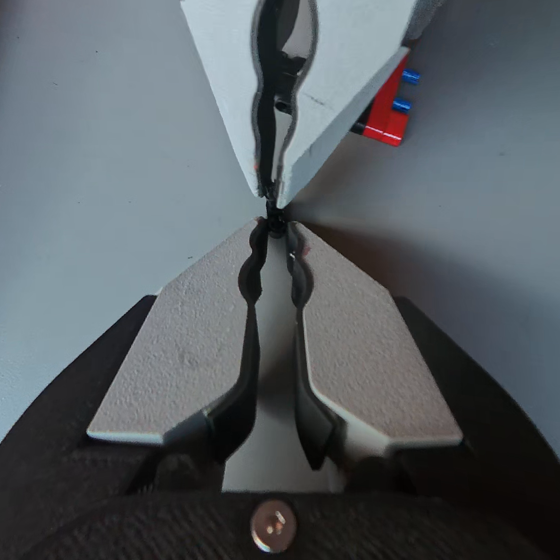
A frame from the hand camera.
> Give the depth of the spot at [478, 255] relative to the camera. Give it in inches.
6
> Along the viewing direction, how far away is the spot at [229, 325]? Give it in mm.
87
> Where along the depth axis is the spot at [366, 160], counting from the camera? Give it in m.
0.16
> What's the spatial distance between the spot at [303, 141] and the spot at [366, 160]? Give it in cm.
6
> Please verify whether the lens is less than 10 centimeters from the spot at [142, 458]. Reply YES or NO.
YES.
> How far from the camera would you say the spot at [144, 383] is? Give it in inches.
3
